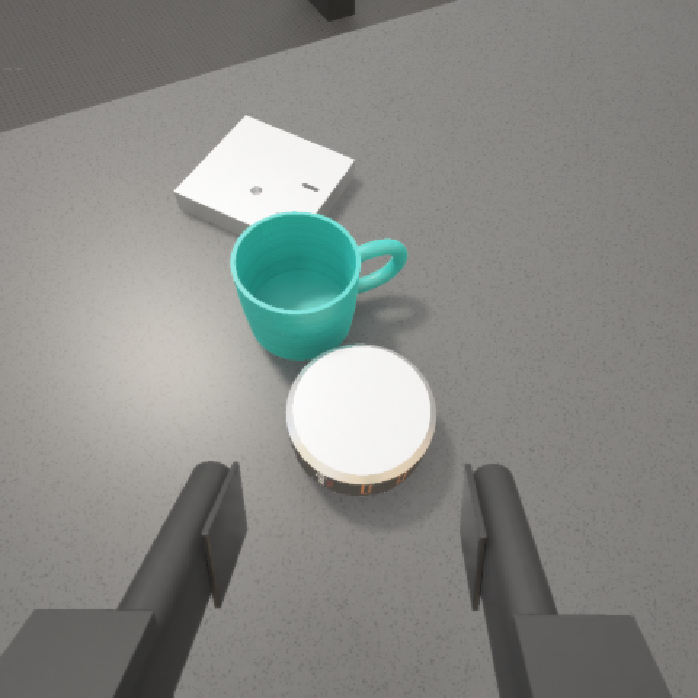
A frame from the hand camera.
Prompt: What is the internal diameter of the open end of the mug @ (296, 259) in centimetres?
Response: 7

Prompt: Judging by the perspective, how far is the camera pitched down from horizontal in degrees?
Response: 61

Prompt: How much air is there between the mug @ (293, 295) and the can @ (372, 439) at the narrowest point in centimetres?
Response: 1

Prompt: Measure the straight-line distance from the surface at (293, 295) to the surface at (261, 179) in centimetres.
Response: 10

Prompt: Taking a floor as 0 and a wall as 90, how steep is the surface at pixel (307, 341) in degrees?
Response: 87

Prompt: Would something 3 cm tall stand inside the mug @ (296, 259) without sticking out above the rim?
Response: Yes.

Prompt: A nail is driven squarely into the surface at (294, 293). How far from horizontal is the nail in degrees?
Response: 90

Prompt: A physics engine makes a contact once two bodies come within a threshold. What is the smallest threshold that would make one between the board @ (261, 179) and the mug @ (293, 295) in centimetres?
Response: 1

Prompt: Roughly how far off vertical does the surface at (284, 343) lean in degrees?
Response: 4

